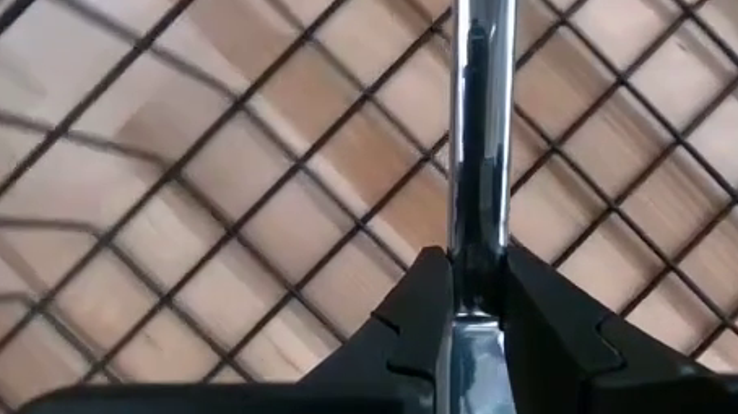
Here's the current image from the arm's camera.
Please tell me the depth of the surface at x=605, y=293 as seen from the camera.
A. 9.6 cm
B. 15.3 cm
B
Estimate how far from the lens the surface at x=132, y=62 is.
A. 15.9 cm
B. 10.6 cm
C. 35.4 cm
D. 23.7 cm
A
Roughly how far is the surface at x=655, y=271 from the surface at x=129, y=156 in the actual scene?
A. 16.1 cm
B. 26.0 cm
A
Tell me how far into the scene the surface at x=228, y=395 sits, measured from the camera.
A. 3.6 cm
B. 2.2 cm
A
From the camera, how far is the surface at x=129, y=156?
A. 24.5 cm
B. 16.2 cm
B
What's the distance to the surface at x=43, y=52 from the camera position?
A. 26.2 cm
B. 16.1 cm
B
